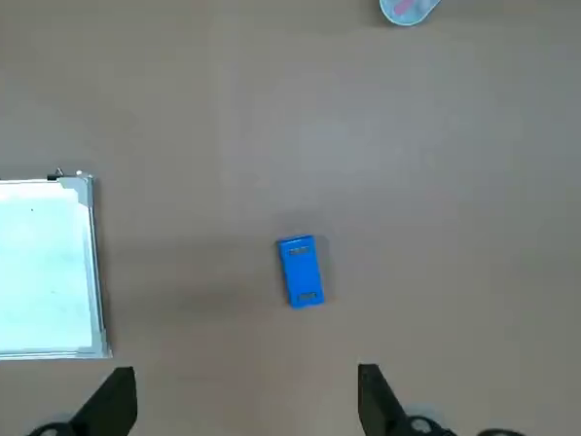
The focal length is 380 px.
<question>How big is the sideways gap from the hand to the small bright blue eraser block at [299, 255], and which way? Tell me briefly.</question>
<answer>Roughly 5.0 centimetres right.</answer>
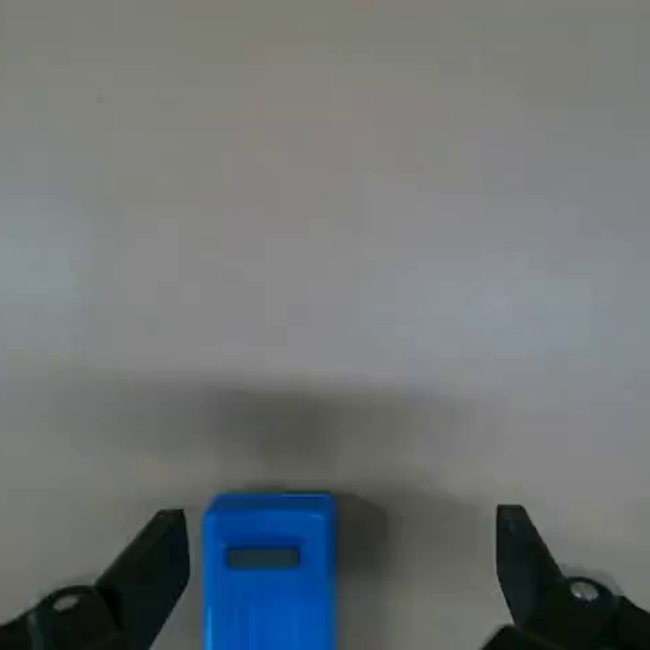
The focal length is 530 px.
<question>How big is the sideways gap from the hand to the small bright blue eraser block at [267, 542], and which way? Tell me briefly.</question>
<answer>Roughly 3.5 centimetres left.</answer>
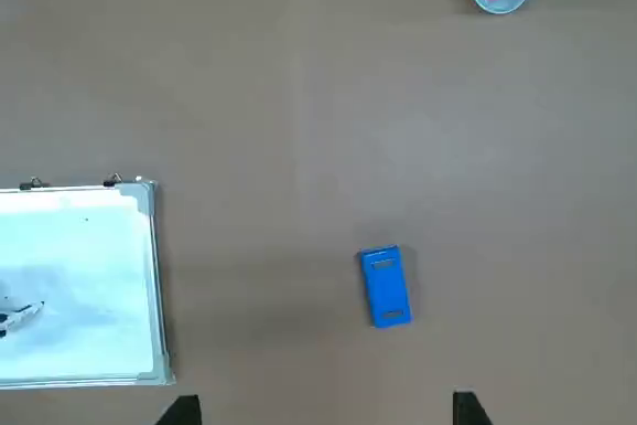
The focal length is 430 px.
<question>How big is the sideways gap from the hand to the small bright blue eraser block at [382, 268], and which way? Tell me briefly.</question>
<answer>Roughly 4.6 centimetres right.</answer>
